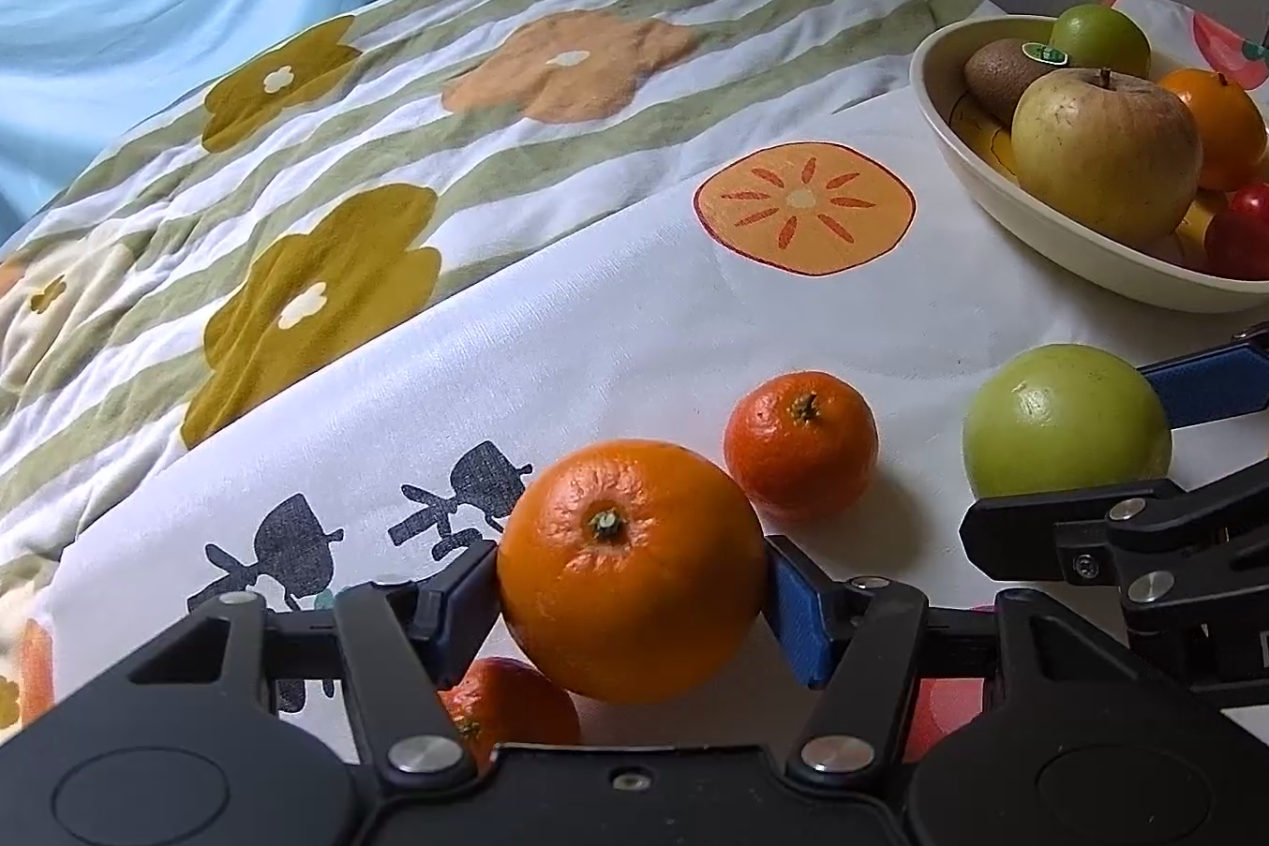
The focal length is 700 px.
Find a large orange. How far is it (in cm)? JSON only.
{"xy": [631, 555], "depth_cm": 12.4}
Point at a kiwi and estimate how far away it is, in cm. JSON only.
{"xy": [1000, 68], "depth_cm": 24.4}
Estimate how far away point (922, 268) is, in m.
0.23
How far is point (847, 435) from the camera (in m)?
0.17
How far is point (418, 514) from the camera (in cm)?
20.0
